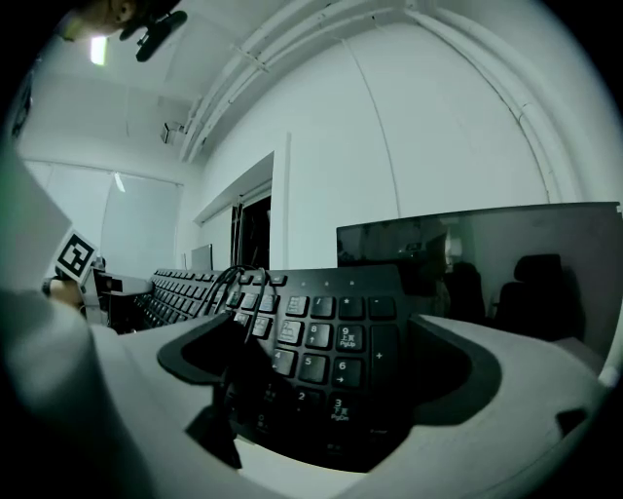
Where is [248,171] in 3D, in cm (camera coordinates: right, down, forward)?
(-47.4, -53.3, 95.2)

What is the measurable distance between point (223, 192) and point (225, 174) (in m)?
0.20

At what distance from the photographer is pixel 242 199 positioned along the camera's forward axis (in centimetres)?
131.1

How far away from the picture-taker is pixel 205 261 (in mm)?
586

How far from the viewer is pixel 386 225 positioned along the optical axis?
221 mm

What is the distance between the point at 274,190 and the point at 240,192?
0.75m

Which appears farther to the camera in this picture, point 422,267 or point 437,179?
point 437,179

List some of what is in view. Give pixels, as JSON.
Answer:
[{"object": "dark cable", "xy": [219, 282]}, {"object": "keyboard", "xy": [331, 341]}]

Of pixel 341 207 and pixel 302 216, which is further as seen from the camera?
pixel 302 216

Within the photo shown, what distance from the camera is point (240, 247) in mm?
1325

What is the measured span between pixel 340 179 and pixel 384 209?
20.9cm

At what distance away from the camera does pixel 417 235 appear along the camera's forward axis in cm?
19.0

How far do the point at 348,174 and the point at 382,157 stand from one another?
0.14 meters

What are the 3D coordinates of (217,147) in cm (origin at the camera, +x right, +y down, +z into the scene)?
(-144.0, -144.5, 172.4)

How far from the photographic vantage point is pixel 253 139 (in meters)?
0.99

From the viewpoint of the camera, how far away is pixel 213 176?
1554mm

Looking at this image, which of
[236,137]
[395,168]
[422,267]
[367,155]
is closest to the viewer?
[422,267]

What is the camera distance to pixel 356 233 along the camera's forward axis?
25.4cm
